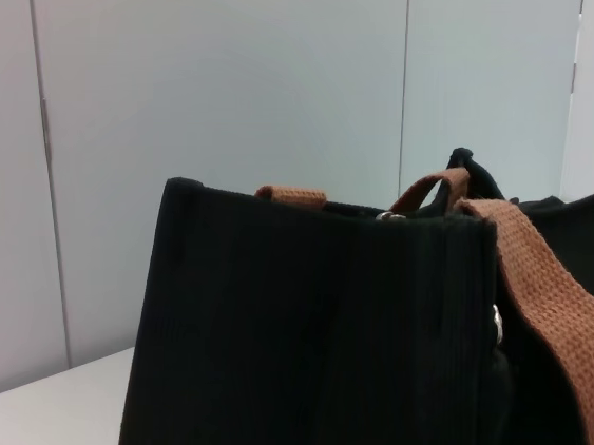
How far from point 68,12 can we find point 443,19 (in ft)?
1.471

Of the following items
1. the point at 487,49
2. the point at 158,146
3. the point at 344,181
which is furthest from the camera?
the point at 487,49

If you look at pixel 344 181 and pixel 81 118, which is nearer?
pixel 81 118

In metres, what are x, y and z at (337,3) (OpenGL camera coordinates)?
(0.038, 0.210, -0.619)

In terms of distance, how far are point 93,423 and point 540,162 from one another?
2.573 ft

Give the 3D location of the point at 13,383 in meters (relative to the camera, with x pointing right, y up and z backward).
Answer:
(-0.214, -0.121, -0.483)

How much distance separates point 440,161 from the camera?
0.802m

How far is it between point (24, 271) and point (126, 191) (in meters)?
0.096

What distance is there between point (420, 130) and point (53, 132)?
440 millimetres

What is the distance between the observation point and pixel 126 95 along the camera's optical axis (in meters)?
0.491

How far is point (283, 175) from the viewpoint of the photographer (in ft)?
2.040

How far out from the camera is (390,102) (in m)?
0.710

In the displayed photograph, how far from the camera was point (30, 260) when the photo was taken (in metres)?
0.470

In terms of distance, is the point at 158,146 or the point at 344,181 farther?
the point at 344,181

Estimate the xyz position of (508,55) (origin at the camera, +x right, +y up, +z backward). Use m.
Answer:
(0.276, 0.219, -0.856)

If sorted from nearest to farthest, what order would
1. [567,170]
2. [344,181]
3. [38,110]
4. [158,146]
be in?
1. [38,110]
2. [158,146]
3. [344,181]
4. [567,170]

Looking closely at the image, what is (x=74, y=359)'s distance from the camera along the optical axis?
20.24 inches

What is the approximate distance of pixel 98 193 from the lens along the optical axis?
0.494 m

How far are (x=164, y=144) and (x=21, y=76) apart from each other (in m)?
0.123

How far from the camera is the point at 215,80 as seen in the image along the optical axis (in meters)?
0.543

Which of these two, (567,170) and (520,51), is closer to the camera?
(520,51)

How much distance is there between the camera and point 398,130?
28.75 inches

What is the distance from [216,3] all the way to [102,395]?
1.050 feet
